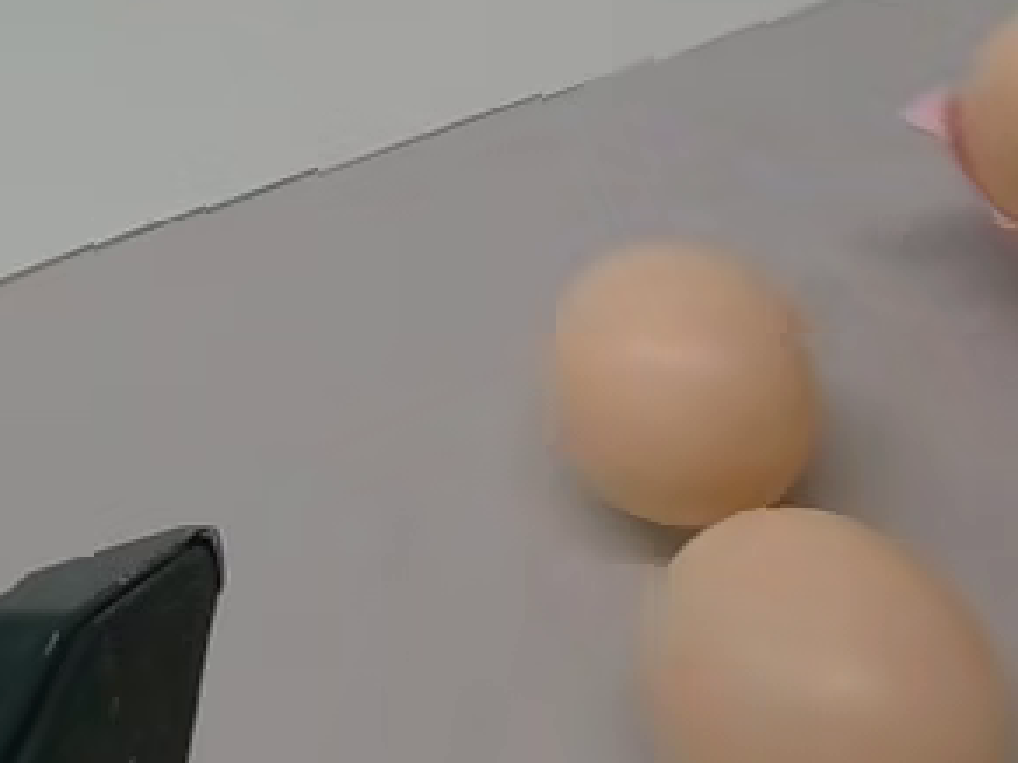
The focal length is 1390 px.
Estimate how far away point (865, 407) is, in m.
0.22
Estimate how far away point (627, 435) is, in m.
0.19
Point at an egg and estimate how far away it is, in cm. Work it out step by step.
Position in the image: (827, 694)
Edge pixels: (653, 715), (1006, 702)
Apparent size = √((1006 − 653)² + (715 − 702)²) = 353 px
True size ≈ 3.9 cm
Depth = focal length × true size / apparent size = 1390 × 3.9 / 353 = 15.4 cm
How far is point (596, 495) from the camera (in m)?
0.21
